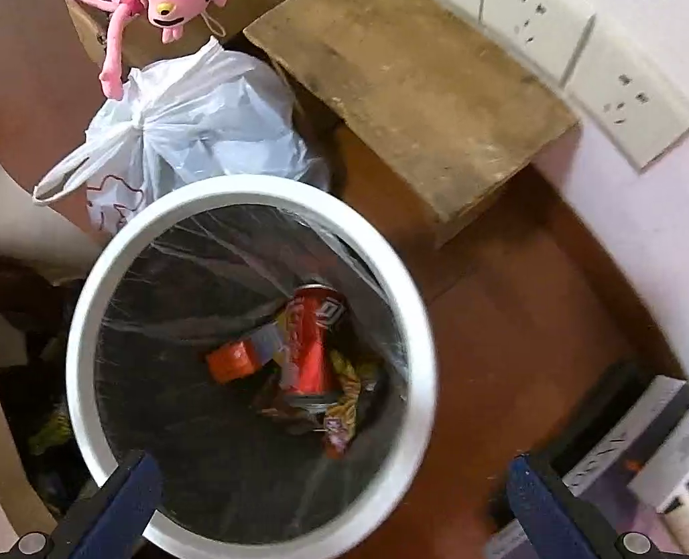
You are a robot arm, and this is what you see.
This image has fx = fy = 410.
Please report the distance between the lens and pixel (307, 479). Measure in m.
About 0.330 m

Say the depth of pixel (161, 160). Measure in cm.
About 45.7 cm

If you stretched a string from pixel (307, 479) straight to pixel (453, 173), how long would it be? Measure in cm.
About 27.8 cm

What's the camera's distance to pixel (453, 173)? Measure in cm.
About 28.5 cm

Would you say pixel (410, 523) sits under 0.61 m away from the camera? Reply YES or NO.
YES

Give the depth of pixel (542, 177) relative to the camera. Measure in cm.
About 40.3 cm

